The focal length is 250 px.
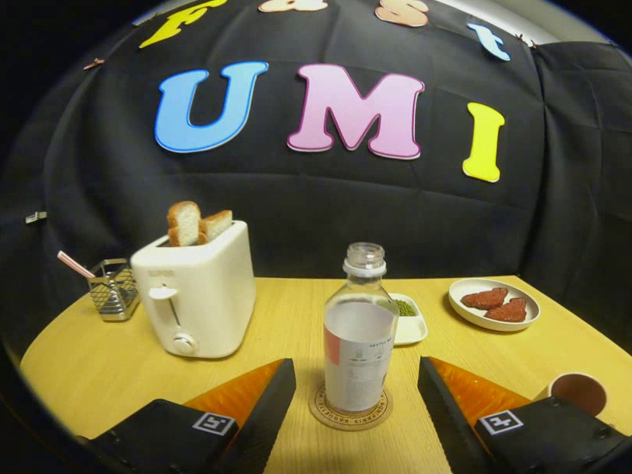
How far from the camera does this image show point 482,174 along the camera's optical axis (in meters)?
0.656

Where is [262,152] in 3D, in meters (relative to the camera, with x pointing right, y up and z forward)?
(-0.140, 0.241, 0.601)

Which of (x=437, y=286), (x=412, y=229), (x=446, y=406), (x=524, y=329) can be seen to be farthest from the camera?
(x=412, y=229)

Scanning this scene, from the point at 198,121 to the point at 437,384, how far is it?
0.742 meters

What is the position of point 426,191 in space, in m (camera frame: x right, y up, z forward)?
(0.302, 0.154, 0.657)

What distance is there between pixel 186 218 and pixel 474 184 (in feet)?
2.491

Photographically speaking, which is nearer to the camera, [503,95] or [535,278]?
[503,95]

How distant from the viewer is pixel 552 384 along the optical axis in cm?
10.2

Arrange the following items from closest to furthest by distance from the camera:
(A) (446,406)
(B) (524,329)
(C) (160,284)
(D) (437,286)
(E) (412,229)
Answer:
1. (A) (446,406)
2. (C) (160,284)
3. (B) (524,329)
4. (D) (437,286)
5. (E) (412,229)

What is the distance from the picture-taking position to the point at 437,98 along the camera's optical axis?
0.588 metres

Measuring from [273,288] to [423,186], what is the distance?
498mm

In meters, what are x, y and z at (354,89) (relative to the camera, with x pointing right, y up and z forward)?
(0.080, 0.459, 0.572)

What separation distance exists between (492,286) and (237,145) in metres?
0.744

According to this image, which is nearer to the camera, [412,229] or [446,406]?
[446,406]

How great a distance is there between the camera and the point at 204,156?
1.926ft

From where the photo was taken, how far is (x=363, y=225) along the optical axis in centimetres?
66.7

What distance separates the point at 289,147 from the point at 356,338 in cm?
56.3

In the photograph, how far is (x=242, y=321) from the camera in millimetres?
346

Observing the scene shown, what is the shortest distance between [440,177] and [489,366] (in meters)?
0.585

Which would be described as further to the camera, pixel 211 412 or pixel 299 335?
pixel 299 335

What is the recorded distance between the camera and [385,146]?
2.032 feet

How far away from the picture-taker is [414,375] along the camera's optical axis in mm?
264

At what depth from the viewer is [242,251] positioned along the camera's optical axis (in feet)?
1.331
